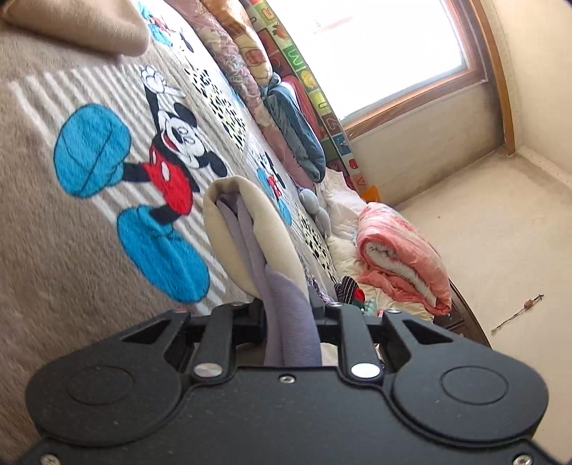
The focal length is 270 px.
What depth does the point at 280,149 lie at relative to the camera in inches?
48.58

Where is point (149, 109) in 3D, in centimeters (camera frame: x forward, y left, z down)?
(30.3, 18.9, -16.6)

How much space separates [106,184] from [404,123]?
6.557ft

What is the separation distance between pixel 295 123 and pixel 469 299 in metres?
1.382

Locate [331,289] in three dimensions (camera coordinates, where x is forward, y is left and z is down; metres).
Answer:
(0.850, -0.145, 0.192)

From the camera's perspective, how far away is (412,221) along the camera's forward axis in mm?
1926

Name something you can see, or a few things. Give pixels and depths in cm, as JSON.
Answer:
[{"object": "Mickey Mouse blanket", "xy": [107, 179], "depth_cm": 18.6}]

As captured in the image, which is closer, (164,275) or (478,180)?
(164,275)

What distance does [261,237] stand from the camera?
0.121m

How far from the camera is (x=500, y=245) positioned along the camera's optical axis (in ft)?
4.374

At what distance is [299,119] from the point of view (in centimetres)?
124.8

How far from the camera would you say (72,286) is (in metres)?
0.118

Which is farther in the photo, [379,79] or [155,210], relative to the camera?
[379,79]

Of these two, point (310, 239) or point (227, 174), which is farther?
point (310, 239)

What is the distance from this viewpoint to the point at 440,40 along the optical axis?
142.8 centimetres

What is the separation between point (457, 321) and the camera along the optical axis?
1146 millimetres

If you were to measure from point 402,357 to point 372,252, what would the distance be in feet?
3.546

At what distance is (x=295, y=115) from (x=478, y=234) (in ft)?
4.706
